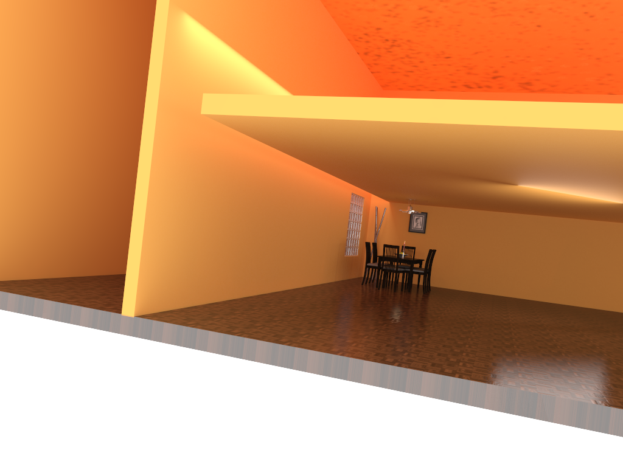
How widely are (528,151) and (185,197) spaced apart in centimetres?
303

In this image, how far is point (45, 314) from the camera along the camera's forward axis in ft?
15.8

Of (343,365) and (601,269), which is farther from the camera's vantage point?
(601,269)

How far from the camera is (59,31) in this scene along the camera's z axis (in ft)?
19.6

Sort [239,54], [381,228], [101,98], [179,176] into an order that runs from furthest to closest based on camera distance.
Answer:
1. [381,228]
2. [101,98]
3. [239,54]
4. [179,176]

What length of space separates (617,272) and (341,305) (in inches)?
262

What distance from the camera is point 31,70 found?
567cm

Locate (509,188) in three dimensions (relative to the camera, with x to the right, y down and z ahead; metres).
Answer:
(2.57, -0.58, 7.00)

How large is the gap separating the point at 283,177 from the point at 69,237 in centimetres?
274

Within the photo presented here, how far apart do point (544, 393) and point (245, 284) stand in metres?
3.77

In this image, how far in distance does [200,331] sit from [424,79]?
834cm

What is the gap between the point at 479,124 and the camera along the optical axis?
365 cm

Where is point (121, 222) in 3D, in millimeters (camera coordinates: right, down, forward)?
(-2558, -152, 7281)

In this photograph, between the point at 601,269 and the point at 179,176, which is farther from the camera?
the point at 601,269

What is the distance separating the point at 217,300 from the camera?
230 inches

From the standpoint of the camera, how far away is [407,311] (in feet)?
22.7

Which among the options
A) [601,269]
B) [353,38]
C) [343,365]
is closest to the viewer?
[343,365]

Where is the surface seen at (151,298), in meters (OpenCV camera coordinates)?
(-1.39, 0.57, 4.71)

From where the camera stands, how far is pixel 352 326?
17.1ft

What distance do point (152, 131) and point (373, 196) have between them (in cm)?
800

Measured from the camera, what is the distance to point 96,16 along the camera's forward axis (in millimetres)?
6448

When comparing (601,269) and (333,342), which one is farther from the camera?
(601,269)

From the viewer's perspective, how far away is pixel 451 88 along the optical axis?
11.3 metres
